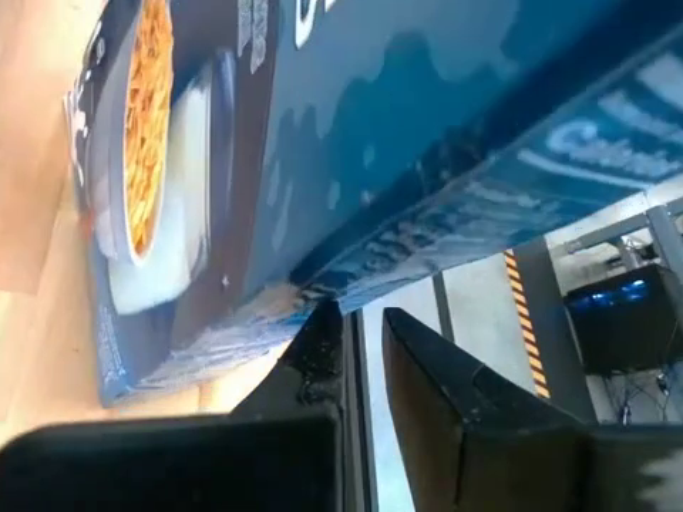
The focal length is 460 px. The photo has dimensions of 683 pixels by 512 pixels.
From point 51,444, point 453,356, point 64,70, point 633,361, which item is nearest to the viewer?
point 51,444

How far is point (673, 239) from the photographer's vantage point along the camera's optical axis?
2.567m

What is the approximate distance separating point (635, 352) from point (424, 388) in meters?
2.757

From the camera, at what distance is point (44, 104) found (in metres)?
0.274

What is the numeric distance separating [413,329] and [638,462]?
0.054 metres

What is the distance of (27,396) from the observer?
0.216 metres

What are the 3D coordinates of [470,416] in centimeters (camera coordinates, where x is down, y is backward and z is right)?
(2.1, -6.2, 1.7)

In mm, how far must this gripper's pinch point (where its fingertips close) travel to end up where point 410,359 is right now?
28

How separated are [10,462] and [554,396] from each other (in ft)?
8.104

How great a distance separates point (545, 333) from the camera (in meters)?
2.362

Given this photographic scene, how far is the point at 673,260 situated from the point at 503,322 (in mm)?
1082

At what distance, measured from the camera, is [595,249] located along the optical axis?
295.2cm

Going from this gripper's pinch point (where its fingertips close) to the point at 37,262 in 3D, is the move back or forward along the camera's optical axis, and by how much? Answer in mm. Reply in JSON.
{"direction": "forward", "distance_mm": 131}

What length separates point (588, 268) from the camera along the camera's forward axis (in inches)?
115.39

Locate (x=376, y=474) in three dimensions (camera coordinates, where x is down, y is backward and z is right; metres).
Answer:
(0.150, -0.319, 0.023)

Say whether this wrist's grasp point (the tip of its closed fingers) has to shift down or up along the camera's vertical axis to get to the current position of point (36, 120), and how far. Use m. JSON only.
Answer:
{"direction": "up", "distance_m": 0.099}

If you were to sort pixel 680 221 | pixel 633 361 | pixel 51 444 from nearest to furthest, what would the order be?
pixel 51 444 < pixel 633 361 < pixel 680 221

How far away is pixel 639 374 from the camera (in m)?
2.479

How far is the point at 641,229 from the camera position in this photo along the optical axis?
2751mm

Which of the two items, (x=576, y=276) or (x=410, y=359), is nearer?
(x=410, y=359)

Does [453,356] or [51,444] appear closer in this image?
[51,444]

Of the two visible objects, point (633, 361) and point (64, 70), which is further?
point (633, 361)

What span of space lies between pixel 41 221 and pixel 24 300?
46 millimetres

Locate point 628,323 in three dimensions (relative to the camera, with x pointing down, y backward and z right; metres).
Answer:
(0.344, -2.418, 1.455)

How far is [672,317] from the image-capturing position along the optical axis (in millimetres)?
2295

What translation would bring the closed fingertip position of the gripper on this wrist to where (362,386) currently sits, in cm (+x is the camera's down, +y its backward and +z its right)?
(7.6, -23.0, 0.9)

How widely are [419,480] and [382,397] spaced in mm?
277
